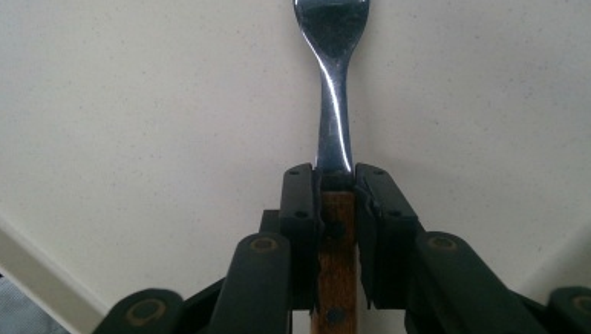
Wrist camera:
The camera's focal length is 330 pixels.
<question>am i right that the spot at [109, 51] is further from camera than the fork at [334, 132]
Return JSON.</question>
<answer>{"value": true}</answer>
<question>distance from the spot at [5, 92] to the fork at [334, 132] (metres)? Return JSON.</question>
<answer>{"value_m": 0.152}</answer>
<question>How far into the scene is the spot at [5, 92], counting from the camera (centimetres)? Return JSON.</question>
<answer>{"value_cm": 15.1}</answer>
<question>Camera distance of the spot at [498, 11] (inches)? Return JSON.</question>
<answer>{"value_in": 4.1}</answer>
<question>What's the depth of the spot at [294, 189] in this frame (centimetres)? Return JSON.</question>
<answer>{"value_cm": 8.5}</answer>
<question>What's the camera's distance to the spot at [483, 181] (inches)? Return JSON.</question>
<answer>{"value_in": 4.4}</answer>
